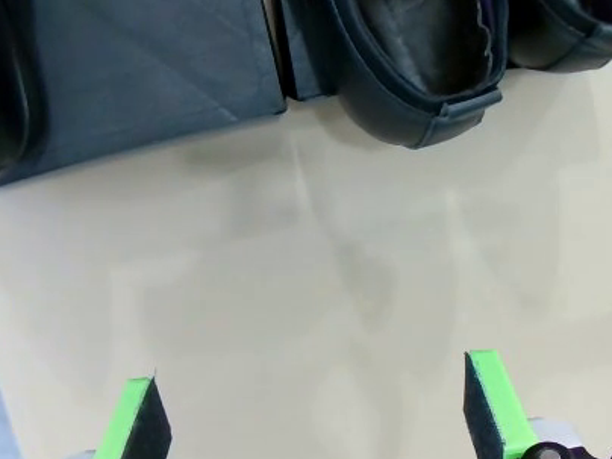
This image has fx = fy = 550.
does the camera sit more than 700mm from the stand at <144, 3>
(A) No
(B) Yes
A

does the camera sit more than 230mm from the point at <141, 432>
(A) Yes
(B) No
B

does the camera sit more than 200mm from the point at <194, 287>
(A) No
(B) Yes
B

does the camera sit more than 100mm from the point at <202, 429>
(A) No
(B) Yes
B

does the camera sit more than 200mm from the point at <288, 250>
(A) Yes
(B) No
A

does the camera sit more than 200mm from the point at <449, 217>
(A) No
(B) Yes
B

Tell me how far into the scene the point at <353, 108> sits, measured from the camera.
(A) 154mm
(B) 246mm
B

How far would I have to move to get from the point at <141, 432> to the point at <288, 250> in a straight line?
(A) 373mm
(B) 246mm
B

